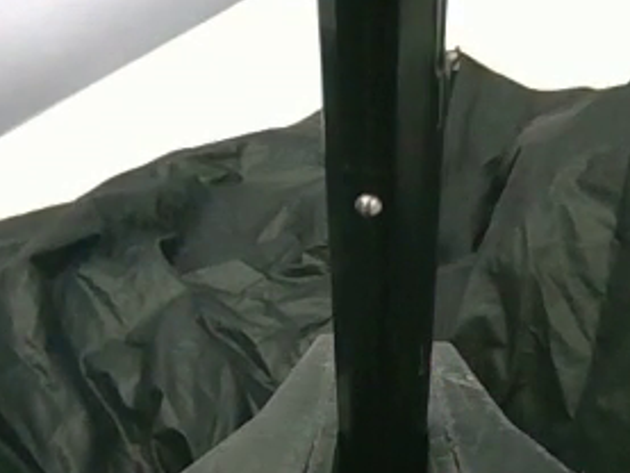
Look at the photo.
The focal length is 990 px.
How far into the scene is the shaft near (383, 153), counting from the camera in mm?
86
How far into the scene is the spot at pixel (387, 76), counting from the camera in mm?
82
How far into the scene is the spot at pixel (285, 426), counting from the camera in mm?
106
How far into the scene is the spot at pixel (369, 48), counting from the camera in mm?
81
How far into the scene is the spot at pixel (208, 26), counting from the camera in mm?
765
